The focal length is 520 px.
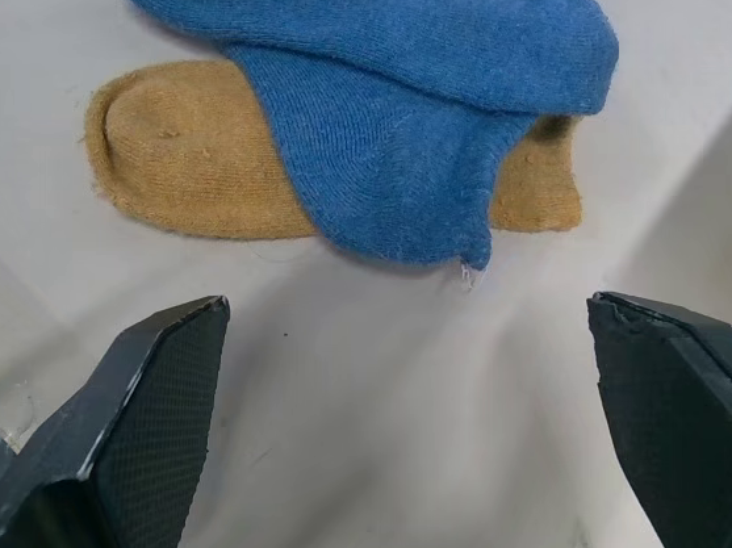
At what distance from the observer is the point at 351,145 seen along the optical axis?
0.14 m

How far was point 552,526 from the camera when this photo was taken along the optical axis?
11.2cm

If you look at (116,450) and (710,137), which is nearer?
(116,450)

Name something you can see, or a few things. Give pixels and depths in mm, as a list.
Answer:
- mustard-yellow sock (183, 167): 134 mm

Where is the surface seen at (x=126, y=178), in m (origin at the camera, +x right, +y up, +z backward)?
(-0.063, 0.025, -0.134)

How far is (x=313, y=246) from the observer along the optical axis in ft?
0.45

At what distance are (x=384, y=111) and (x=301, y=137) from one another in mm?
27

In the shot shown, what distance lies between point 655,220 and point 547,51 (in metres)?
0.07

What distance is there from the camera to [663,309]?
82mm

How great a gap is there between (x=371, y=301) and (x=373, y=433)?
33 millimetres

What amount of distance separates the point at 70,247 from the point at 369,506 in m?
0.09

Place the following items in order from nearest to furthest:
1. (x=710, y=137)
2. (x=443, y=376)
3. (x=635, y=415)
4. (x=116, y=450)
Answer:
(x=116, y=450), (x=635, y=415), (x=443, y=376), (x=710, y=137)

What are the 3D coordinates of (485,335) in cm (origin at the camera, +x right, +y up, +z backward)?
(3.1, -1.6, -13.4)

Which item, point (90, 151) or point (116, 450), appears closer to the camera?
point (116, 450)

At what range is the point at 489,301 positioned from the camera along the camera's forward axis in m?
0.14

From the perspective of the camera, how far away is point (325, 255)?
137mm

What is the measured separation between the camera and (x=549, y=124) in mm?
176

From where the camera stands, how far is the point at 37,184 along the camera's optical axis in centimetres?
13.1
